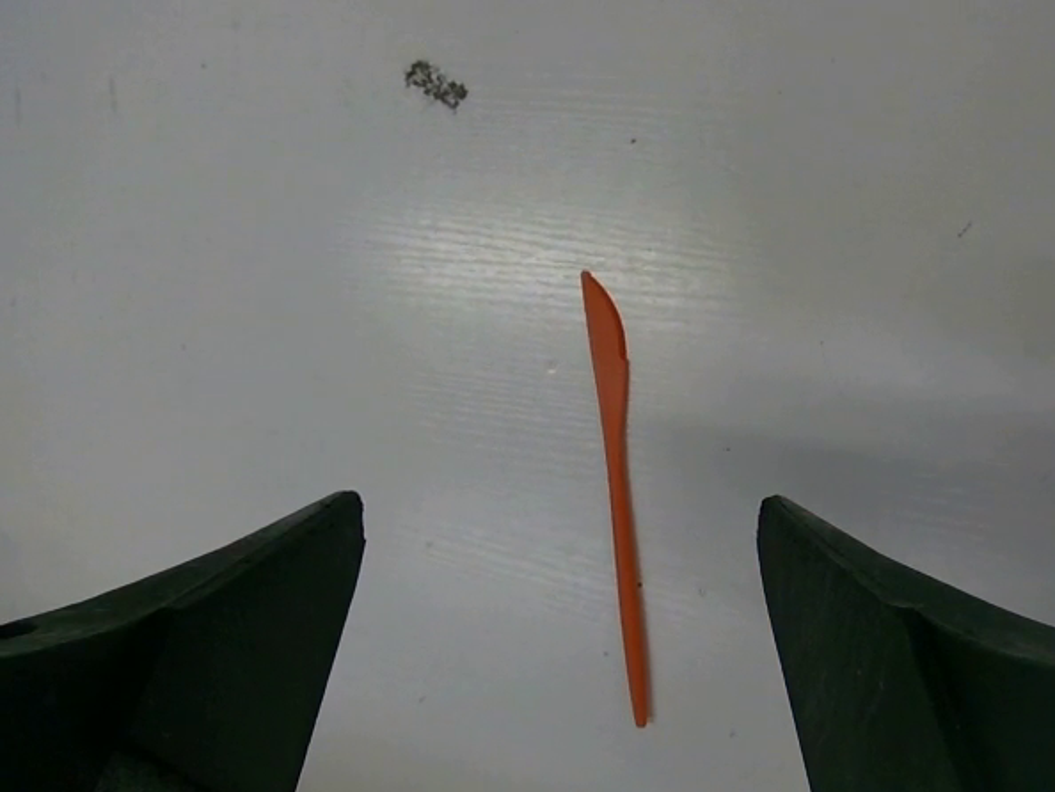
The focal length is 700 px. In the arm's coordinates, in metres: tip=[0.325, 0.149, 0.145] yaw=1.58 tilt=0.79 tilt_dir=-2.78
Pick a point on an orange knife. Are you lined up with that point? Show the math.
Orange knife: pixel (613, 446)
Going straight down, the gripper lands at: (681, 426)
Offset right in the image ≈ -0.026 m
Offset up in the image ≈ -0.010 m
Image right, in the arm's axes = (cos(yaw), sin(yaw)) = (cos(1.58), sin(1.58)) = (-0.009, 1.000)
Image up, in the arm's axes = (-sin(yaw), cos(yaw)) = (-1.000, -0.009)
Move = offset right · image right + offset up · image up = -0.026 · (-0.009, 1.000) + (-0.010) · (-1.000, -0.009) = (0.010, -0.026) m
Target = tip + move = (0.325, 0.149) + (0.010, -0.026) = (0.335, 0.123) m
Distance to move = √(0.010² + (-0.026)²) = 0.028 m
Lined up (within 0.02 m)? 0.028 ≥ 0.02, so no
